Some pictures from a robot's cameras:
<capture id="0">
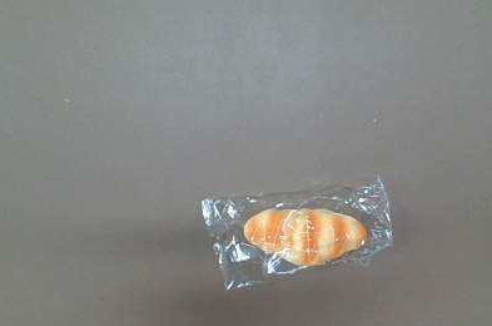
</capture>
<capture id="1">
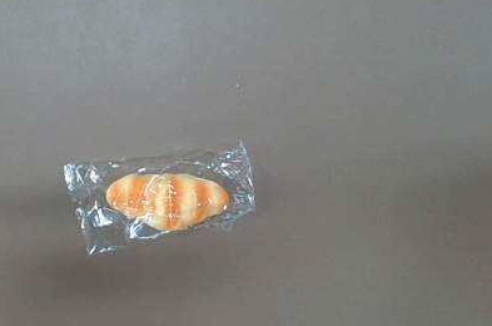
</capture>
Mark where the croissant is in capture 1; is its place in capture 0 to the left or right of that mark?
right
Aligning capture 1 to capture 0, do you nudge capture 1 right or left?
right
